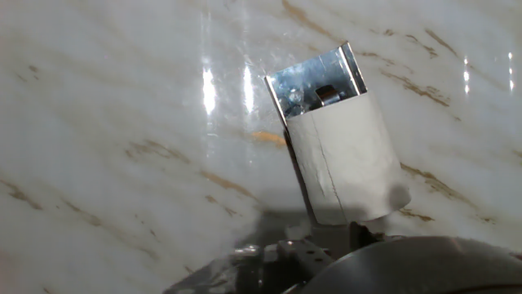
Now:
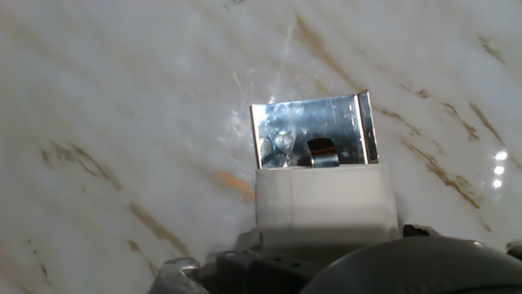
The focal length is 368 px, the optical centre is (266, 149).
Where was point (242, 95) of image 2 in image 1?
[256, 70]
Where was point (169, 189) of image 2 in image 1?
[223, 153]
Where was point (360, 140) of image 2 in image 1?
[351, 79]
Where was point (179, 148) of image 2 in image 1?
[222, 122]
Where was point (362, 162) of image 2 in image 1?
[356, 95]
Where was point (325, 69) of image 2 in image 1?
[312, 33]
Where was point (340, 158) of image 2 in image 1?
[340, 96]
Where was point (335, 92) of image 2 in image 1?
[324, 49]
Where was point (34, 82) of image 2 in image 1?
[102, 102]
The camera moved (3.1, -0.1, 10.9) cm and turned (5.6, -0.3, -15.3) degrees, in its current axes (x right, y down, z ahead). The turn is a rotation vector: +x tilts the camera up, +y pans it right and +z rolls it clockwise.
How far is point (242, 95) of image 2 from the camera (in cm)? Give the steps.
Same point in image 1: (256, 70)
Lens distortion: small
With the camera's turn undone = (256, 70) rotated by (-5.6, 0.3, 15.3) degrees = (274, 107)
Disparity in x = 274 - 242 = 32 px
Pixels from centre = 274 - 266 = 8 px
Depth = (focal length * move right - pixels from centre * move ahead) / disparity = (368 * 3.1 - 8 * 10.9) / 32 = (1140.8 - 87.2) / 32 = 1053.6 / 32 = 32.9 cm
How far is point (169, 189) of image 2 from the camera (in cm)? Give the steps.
Same point in image 1: (223, 153)
Lens distortion: small
With the camera's turn undone = (223, 153) rotated by (-5.6, 0.3, 15.3) degrees = (220, 177)
Disparity in x = 220 - 169 = 51 px
Pixels from centre = 220 - 266 = -46 px
Depth = (focal length * move right - pixels from centre * move ahead) / disparity = (368 * 3.1 - (-46) * 10.9) / 51 = (1140.8 - (-501.4)) / 51 = 1642.2 / 51 = 32.2 cm
